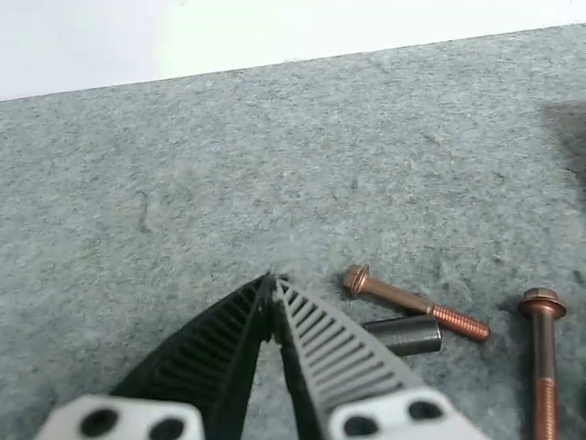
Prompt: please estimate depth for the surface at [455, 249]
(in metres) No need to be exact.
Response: roughly 0.24 m

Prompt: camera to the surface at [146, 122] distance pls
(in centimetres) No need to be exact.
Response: roughly 37 cm

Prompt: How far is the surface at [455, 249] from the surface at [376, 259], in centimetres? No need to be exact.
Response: roughly 5 cm

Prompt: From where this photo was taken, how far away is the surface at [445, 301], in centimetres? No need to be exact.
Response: roughly 22 cm

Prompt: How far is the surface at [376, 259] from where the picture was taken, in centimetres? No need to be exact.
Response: roughly 24 cm

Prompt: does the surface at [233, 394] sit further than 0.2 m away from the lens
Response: nope

